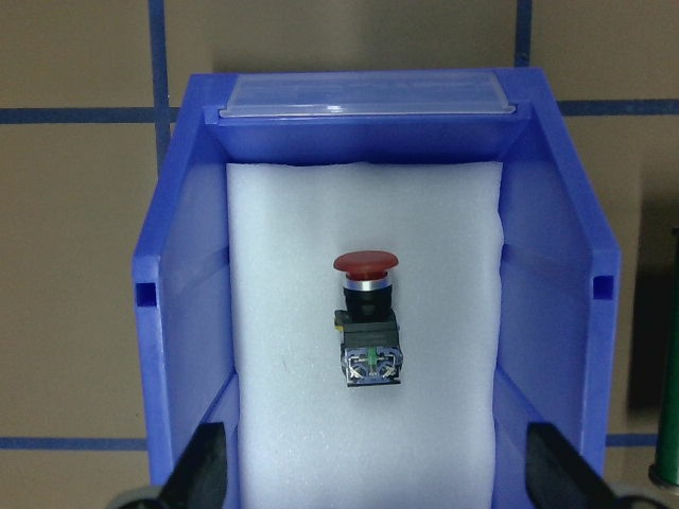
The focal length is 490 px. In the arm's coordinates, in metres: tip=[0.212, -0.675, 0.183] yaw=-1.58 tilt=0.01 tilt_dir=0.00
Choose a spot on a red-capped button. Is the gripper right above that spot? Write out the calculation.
Red-capped button: pixel (364, 265)
Going straight down, the gripper lands at: (365, 331)
Gap right in the image ≈ 0.000 m
Gap up in the image ≈ 0.039 m
Image right, in the arm's axes = (cos(yaw), sin(yaw)) = (cos(-1.58), sin(-1.58)) = (-0.009, -1.000)
Image up, in the arm's axes = (-sin(yaw), cos(yaw)) = (1.000, -0.009)
Move = gap right × image right + gap up × image up = 0.000 × (-0.009, -1.000) + 0.039 × (1.000, -0.009) = (0.039, 0.000) m
New position = tip + move = (0.212, -0.675) + (0.039, 0.000) = (0.251, -0.675) m
Distance to move = √(0.039² + 0.000²) = 0.039 m
Lined up (within 0.02 m)? 0.039 ≥ 0.02, so no
